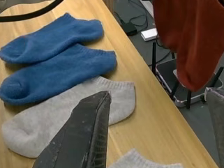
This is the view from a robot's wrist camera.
[request] How do point (151, 120) and point (89, 162) compare, which is closer to the camera? Tell me briefly.
[reply] Comparing how far point (151, 120) and point (89, 162) are from the camera, the nearer is point (89, 162).
[request] Could you work out the distance between point (151, 120) and point (71, 160)? Tell me briefly.
[reply] The distance separating point (151, 120) and point (71, 160) is roughly 32.5 centimeters.
[request] What's the distance to point (45, 74) from the camera position? Tell me briefly.
[reply] Seen from the camera, point (45, 74) lies at a depth of 42.8 centimeters.
[request] Now determine: point (71, 160) or point (93, 29), which is farther from the camera? Tell me briefly.
[reply] When point (71, 160) and point (93, 29) are compared by camera distance, the farther is point (93, 29).
